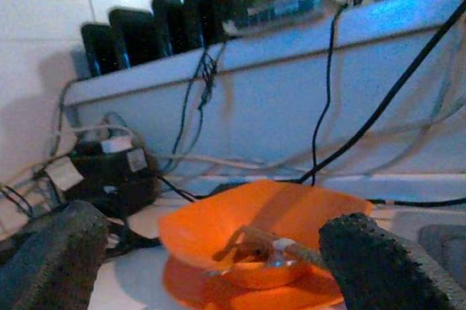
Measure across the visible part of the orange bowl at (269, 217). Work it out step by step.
Physical size ≈ 20.2 cm
Opposite edges: (161, 238), (365, 200)
Size in the image = √((365 − 161)² + (238 − 200)²) = 208 px
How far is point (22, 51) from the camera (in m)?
0.655
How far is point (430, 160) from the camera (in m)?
0.405
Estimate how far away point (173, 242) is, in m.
0.327
